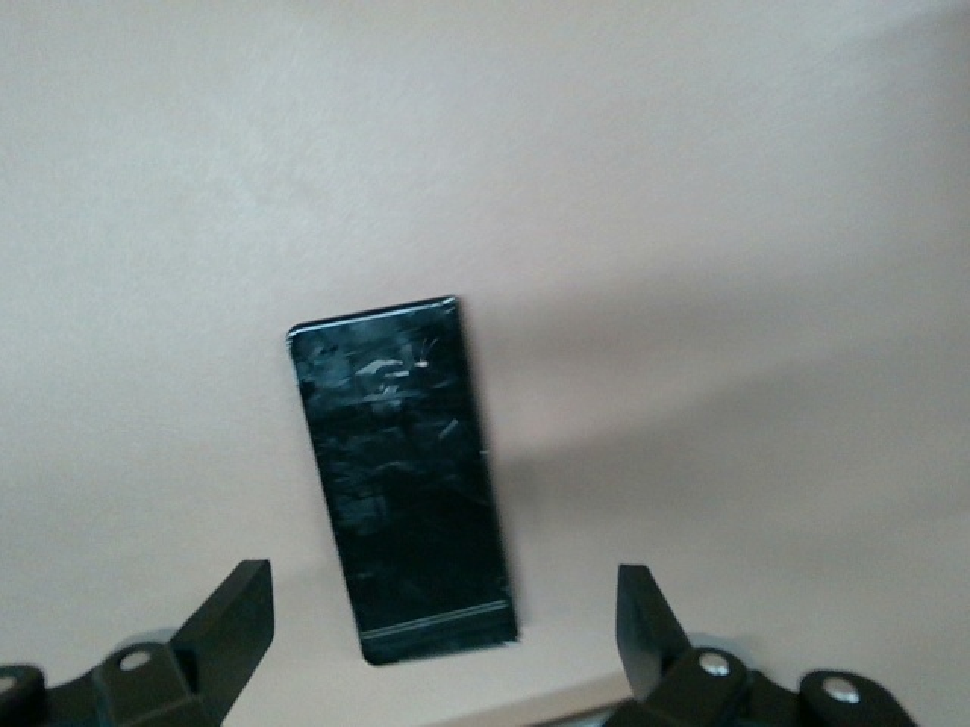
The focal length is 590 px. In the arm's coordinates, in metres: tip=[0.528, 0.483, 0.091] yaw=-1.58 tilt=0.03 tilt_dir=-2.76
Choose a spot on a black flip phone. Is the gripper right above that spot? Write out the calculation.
Black flip phone: pixel (382, 374)
Spot straight below the gripper: (458, 477)
Error right in the image ≈ -0.030 m
Error up in the image ≈ 0.045 m
Image right, in the arm's axes = (cos(yaw), sin(yaw)) = (cos(-1.58), sin(-1.58)) = (-0.009, -1.000)
Image up, in the arm's axes = (-sin(yaw), cos(yaw)) = (1.000, -0.009)
Move = error right · image right + error up · image up = -0.030 · (-0.009, -1.000) + 0.045 · (1.000, -0.009) = (0.045, 0.030) m
New position = tip + move = (0.528, 0.483) + (0.045, 0.030) = (0.573, 0.513) m
Distance to move = √(0.045² + 0.030²) = 0.054 m
Lined up (within 0.02 m)? 0.054 ≥ 0.02, so no
